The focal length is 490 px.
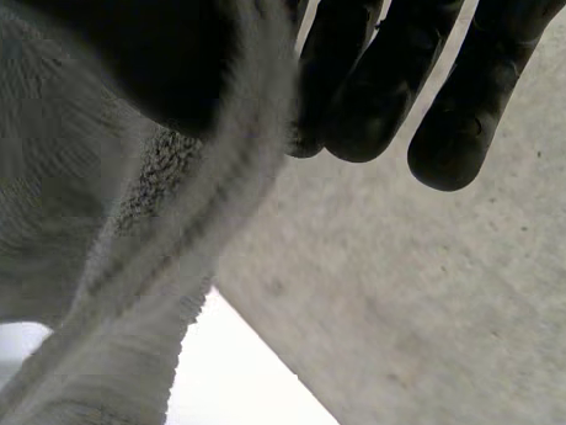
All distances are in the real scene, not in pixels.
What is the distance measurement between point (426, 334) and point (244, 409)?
25.4cm

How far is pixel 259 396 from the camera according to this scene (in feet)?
2.120

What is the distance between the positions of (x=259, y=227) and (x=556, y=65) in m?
0.440

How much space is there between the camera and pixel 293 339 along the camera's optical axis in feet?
2.345

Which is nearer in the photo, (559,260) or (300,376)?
(559,260)

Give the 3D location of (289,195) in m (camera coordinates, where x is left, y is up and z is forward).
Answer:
(-0.010, 0.025, 0.699)

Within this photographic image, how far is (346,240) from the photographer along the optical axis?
673mm

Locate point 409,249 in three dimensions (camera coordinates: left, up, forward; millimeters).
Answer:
(-167, -49, 641)

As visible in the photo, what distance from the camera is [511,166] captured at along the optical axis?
1.919 ft

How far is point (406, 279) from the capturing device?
0.646 meters

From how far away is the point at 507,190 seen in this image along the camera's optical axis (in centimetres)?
58.9

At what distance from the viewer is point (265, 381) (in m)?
0.671

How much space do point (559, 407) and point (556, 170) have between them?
28.8 cm

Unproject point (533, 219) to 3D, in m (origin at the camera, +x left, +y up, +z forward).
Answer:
(-0.304, -0.009, 0.581)

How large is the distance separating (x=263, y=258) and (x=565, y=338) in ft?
1.326

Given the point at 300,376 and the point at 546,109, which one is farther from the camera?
the point at 300,376

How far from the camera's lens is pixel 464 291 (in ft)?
2.031

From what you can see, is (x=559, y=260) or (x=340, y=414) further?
(x=340, y=414)

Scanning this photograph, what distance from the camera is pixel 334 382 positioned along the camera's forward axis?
69.6 centimetres

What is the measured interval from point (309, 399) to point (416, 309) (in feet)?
0.658

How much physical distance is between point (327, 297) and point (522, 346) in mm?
255
